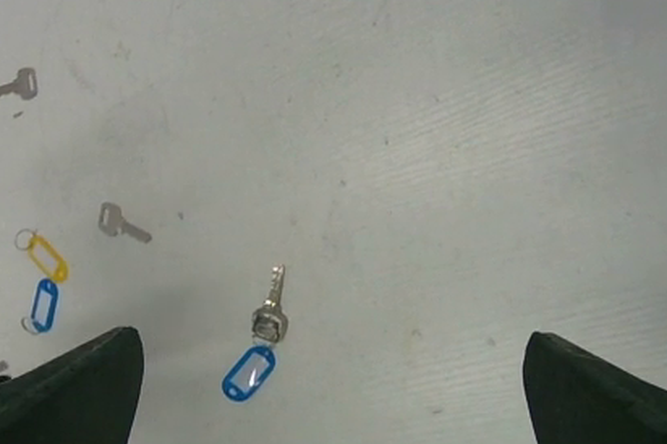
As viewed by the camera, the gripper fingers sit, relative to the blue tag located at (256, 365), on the right.
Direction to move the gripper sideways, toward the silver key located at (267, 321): left.
